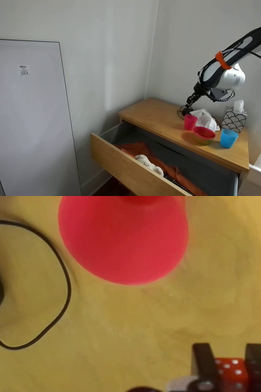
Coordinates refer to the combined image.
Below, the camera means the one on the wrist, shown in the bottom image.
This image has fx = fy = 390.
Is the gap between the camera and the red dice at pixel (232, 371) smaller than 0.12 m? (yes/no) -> No
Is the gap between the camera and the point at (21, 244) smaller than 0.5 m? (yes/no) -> Yes
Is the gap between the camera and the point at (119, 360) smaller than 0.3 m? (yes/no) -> No
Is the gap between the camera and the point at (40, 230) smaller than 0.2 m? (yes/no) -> No
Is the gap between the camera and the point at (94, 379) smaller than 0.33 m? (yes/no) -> No
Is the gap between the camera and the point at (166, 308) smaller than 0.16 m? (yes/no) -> No
